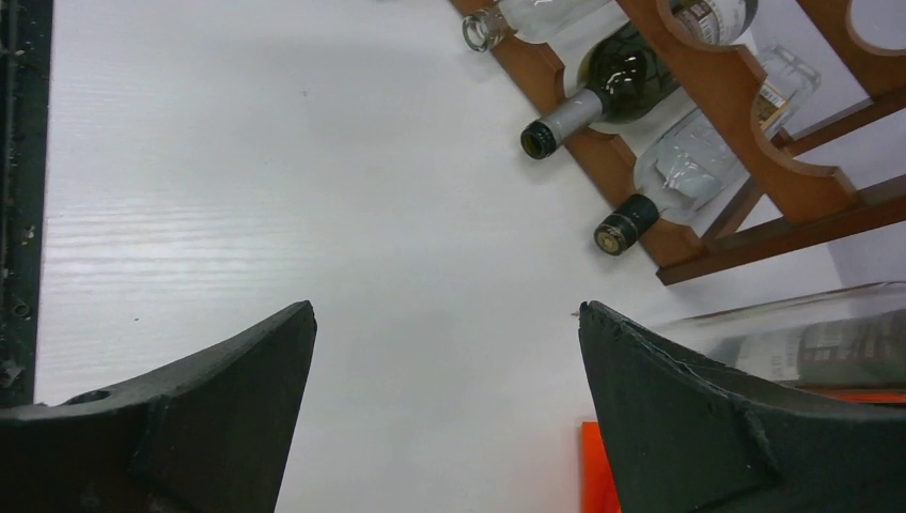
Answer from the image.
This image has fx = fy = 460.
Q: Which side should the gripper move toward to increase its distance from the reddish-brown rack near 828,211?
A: Left.
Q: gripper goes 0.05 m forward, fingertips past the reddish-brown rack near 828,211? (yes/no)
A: No.
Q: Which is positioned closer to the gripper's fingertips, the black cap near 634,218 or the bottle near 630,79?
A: The black cap.
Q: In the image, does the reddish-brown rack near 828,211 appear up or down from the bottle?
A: Down.
